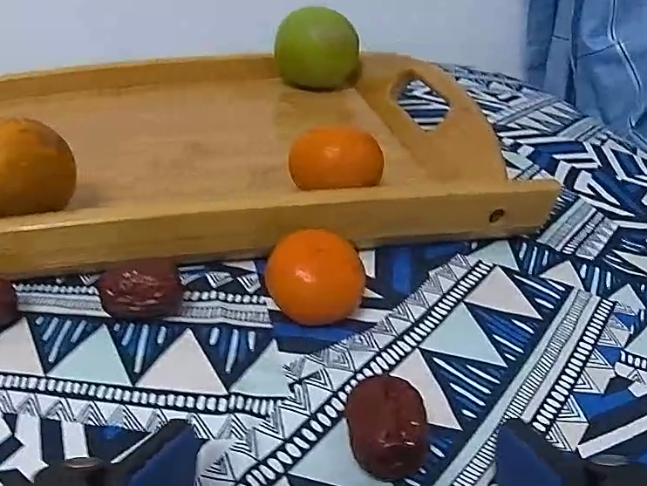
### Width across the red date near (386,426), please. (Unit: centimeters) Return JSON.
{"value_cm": 2.3}

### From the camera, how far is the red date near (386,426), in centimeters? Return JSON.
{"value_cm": 17.6}

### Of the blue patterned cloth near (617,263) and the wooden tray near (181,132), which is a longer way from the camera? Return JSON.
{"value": "wooden tray"}

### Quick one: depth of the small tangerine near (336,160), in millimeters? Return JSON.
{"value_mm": 271}

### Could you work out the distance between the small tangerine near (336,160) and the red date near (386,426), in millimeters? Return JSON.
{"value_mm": 131}

